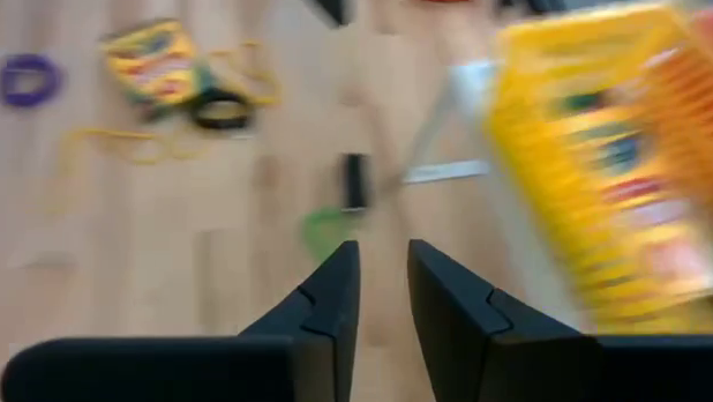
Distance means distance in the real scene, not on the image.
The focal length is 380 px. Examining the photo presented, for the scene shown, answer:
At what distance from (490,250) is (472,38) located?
0.253m

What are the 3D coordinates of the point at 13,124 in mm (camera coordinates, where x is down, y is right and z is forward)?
(-65, -289, 313)

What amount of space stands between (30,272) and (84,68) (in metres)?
0.190

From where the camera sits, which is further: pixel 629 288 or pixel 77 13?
pixel 77 13

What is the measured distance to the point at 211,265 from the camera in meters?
0.290

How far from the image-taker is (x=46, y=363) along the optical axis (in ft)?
0.110

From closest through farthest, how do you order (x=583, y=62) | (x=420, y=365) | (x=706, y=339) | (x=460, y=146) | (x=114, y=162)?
(x=706, y=339), (x=583, y=62), (x=420, y=365), (x=114, y=162), (x=460, y=146)

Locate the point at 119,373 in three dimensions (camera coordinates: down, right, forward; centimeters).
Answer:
(1.6, -2.2, 3.4)

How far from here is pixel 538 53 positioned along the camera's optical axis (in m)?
0.176

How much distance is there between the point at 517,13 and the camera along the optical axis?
1.514 feet

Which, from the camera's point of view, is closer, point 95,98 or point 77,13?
point 95,98

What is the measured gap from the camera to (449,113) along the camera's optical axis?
1.257ft

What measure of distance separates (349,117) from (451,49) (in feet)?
0.511

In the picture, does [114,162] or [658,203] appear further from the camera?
[114,162]

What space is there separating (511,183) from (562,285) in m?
0.055

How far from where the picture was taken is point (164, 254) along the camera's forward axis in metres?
0.288

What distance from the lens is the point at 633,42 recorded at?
0.190m

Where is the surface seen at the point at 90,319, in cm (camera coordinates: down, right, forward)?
(8.3, -18.8, 26.3)

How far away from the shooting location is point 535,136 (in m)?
0.177

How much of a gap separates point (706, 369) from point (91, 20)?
487 millimetres

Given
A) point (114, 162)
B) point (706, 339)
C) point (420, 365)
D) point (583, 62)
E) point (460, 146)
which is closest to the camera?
point (706, 339)

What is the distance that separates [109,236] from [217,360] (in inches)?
12.21

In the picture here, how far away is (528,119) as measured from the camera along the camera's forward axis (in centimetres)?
17.8
